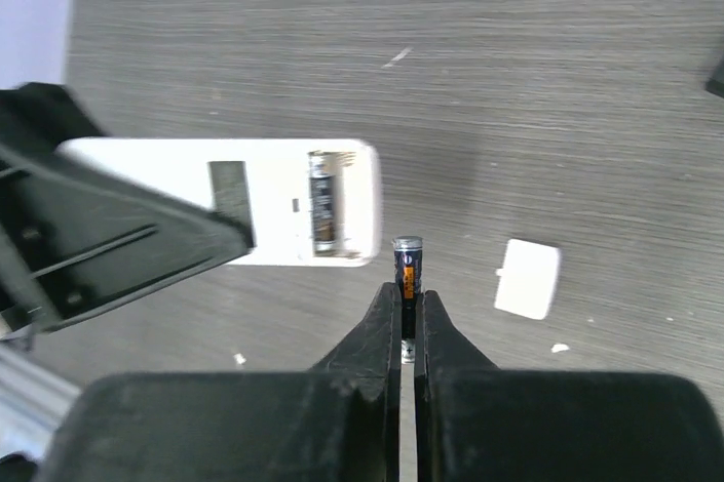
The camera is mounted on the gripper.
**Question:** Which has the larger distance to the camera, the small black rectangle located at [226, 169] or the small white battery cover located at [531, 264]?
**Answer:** small white battery cover

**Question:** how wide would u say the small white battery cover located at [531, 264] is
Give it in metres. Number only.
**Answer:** 0.040

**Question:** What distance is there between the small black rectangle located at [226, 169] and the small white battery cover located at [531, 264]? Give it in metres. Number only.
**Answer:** 0.198

